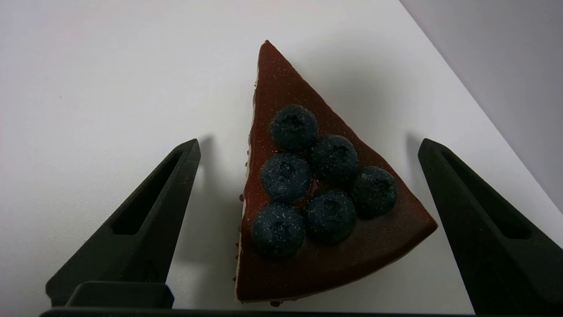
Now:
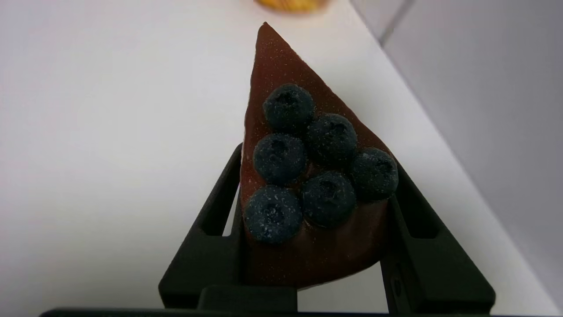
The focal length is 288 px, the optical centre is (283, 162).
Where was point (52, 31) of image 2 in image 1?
out of view
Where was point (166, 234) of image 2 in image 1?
[109, 199]
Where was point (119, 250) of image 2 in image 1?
[47, 220]
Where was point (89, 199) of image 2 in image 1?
[6, 160]
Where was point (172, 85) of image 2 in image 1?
[112, 18]
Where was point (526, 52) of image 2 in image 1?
out of view
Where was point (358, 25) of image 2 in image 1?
out of view
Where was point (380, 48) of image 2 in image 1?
out of view
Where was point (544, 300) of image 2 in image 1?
out of view
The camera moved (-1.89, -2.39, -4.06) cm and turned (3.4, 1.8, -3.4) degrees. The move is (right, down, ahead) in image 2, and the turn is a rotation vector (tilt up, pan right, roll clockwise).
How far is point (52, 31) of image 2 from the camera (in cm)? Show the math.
Match in image 1: out of view, so can't triangulate
Depth ≈ 20.0 cm
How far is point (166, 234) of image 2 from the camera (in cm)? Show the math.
Match in image 1: (109, 199)
Lens distortion: small
Without the rotation = (109, 199) rotated by (-3.4, -1.8, 3.4) degrees = (92, 206)
Disparity in x = 92 - 166 = -74 px
Pixels from centre = 92 - 283 = -191 px
Depth = (focal length * move right - pixels from centre * move ahead) / disparity = (288 * (-1.89) - (-191) * (-4.06)) / (-74) = (-544.32 - 775.46) / (-74) = -1319.78 / (-74) = 17.8 cm
